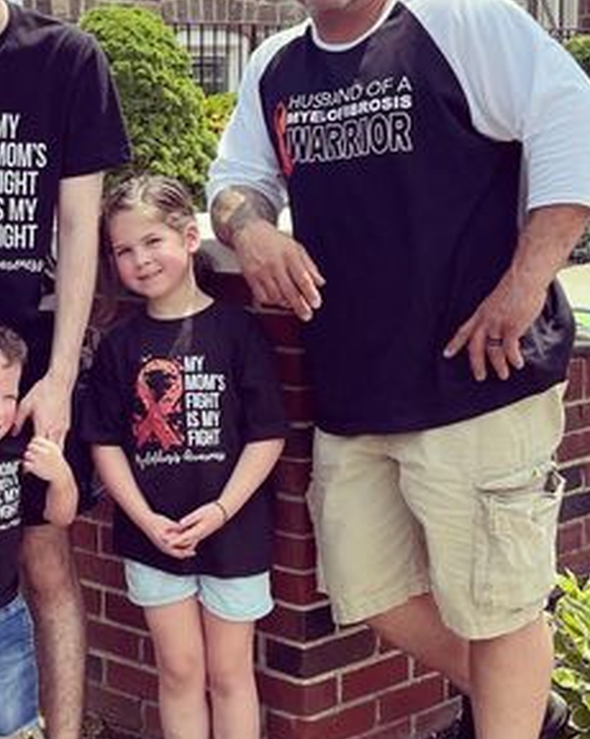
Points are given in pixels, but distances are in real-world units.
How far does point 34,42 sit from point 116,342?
62 cm

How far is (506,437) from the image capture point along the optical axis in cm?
309

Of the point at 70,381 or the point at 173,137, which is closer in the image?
the point at 70,381

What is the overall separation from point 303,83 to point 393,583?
1003 millimetres

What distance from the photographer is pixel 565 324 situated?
3.18 metres

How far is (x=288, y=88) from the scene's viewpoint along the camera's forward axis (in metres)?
3.18

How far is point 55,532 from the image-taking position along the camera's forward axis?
331cm

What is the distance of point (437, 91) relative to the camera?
300 cm

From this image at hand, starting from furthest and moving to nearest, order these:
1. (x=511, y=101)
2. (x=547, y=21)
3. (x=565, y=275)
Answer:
(x=547, y=21)
(x=565, y=275)
(x=511, y=101)

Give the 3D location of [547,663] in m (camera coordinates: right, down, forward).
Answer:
(0.48, 0.57, 3.21)

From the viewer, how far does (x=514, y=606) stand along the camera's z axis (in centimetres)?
308

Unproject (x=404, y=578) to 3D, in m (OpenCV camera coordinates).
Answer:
(0.22, 0.42, 3.29)

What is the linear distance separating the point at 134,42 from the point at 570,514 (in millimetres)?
5278

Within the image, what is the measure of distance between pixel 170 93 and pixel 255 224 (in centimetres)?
579

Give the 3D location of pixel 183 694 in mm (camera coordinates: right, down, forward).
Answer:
(-228, 660, 3332)

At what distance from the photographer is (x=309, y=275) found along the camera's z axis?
3.13 metres

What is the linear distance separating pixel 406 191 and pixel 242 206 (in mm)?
409

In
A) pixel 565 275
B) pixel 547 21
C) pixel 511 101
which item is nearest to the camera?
pixel 511 101

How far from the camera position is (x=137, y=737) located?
389 cm

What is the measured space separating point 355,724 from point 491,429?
898mm

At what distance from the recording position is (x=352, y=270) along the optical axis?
3112 millimetres
